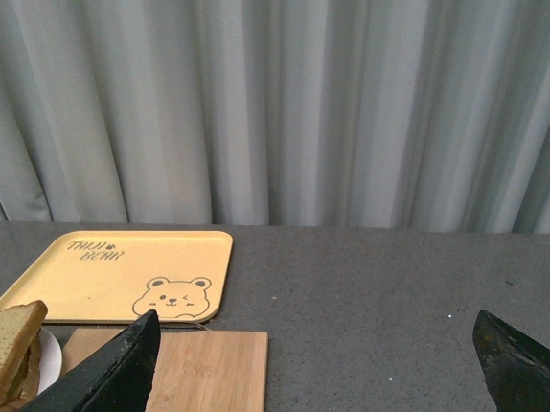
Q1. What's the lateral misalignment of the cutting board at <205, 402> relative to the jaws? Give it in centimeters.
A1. Approximately 8.0 cm to the left.

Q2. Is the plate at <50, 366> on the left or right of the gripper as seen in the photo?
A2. Going by the photo, left.

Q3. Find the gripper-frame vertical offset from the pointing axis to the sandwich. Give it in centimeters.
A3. Move 20.3 cm down.

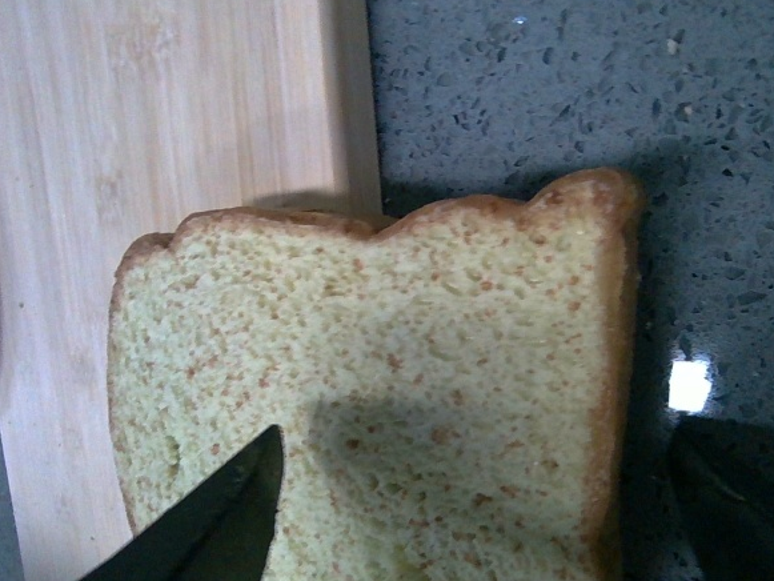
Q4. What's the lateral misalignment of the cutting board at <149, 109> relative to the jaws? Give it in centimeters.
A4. Approximately 8.7 cm to the left.

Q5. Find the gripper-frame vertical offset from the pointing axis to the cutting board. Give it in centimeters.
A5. Move 4.7 cm up.

